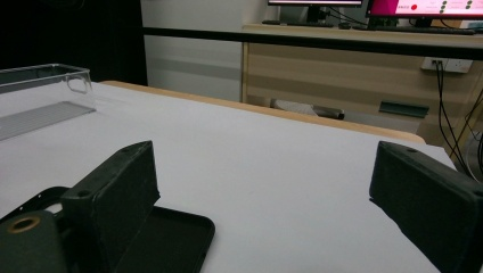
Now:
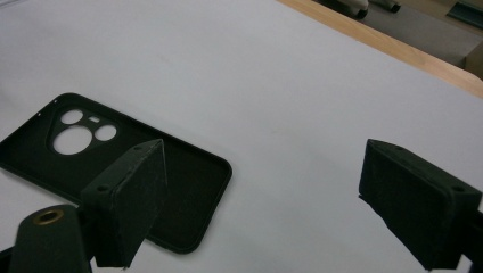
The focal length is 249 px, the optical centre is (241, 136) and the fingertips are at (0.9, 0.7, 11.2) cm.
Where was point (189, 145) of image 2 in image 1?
[170, 210]
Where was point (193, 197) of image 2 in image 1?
[177, 258]
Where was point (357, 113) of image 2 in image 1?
[324, 169]
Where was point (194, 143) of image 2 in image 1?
[174, 209]
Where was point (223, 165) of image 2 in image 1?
[204, 224]
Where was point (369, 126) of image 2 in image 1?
[339, 177]
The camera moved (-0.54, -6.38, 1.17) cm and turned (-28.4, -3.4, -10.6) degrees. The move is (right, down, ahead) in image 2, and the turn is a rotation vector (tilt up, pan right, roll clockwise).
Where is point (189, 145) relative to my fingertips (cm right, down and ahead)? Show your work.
Match in image 1: (170, 210)
Lens distortion: small
Corrected for the turn = (170, 210) rotated by (28.4, 3.4, 10.6) degrees = (186, 72)
Shift in y = 72 - 145 = -73 px
Pixels from centre = 72 - 136 = -64 px
Depth = (focal length * move down - pixels from centre * move ahead) / shift = (249 * (-6.38) - (-64) * 1.17) / (-73) = (-1588.62 - (-74.88)) / (-73) = -1513.74 / (-73) = 20.7 cm
Right of the camera = (x - centre x) * depth / focal length = (189 - 241) * 20.7 / 249 = -4.3 cm
Down from the camera = (y - centre y) * depth / focal length = (145 - 136) * 20.7 / 249 = 0.7 cm
From the fingertips = (right, down, depth) - fingertips = (-4.3, 0.7, 20.7) - (0.9, 0.7, 11.2) = (-5.2, 0.0, 9.5) cm
Is that point where the fingertips would close? no
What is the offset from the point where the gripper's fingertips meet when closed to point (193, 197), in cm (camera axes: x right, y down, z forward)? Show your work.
Match in image 1: (177, 258)
Lens distortion: small
Corrected for the turn = (177, 258) rotated by (28.4, 3.4, 10.6) degrees = (190, 115)
Shift in y = 115 - 197 = -82 px
Pixels from centre = 115 - 136 = -21 px
Depth = (focal length * move down - pixels from centre * move ahead) / shift = (249 * (-6.38) - (-21) * 1.17) / (-82) = (-1588.62 - (-24.57)) / (-82) = -1564.05 / (-82) = 19.1 cm
Right of the camera = (x - centre x) * depth / focal length = (193 - 241) * 19.1 / 249 = -3.7 cm
Down from the camera = (y - centre y) * depth / focal length = (197 - 136) * 19.1 / 249 = 4.7 cm
From the fingertips = (right, down, depth) - fingertips = (-3.7, 4.7, 19.1) - (0.9, 0.7, 11.2) = (-4.6, 4.0, 7.9) cm
Is that point where the fingertips would close? no
